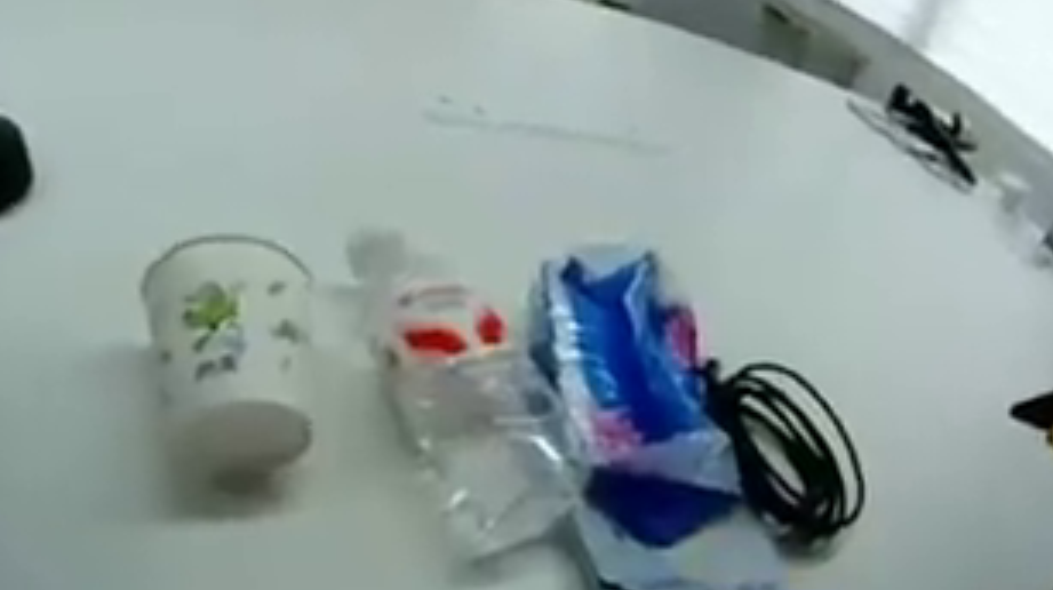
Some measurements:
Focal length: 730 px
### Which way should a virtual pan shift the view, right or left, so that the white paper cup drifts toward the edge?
right

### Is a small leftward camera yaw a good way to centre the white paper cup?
yes

